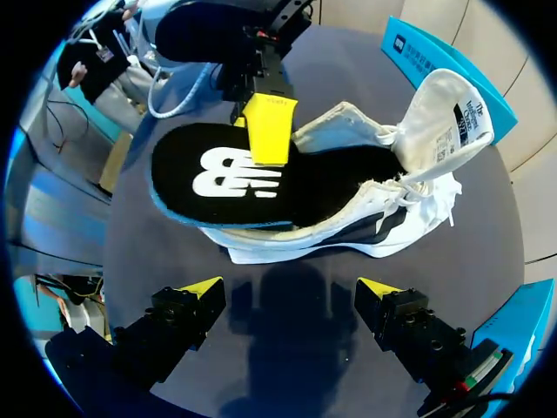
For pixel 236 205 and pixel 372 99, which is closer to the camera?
pixel 236 205

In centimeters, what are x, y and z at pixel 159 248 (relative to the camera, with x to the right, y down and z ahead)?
(-17.3, 4.5, 19.5)

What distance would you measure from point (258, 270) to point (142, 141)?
33.8cm

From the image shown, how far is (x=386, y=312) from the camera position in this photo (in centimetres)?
6.5

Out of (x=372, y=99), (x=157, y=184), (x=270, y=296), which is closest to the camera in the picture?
(x=157, y=184)

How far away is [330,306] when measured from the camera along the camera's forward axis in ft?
0.570

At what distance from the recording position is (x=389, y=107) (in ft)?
0.838

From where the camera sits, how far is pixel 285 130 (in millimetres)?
95

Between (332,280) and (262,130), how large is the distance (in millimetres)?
159

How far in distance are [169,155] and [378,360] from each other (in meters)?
0.272

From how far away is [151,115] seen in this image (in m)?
0.276

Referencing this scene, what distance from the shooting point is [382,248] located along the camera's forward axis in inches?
6.77

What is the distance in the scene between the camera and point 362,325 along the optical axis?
16.5cm

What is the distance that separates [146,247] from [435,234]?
39.7 centimetres

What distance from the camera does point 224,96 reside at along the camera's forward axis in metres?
0.146

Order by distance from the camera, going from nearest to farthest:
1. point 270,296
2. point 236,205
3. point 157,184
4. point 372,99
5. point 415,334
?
1. point 415,334
2. point 157,184
3. point 236,205
4. point 270,296
5. point 372,99

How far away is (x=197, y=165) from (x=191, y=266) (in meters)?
0.157

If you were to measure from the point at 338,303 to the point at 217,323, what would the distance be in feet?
0.450

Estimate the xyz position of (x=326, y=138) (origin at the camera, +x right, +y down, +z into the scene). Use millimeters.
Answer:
(22, -46, 102)

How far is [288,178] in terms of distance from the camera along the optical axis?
107 millimetres

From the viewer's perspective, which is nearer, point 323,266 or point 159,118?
point 323,266

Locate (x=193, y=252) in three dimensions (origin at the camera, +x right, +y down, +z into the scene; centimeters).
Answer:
(-11.5, 4.6, 19.3)

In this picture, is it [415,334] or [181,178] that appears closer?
[415,334]
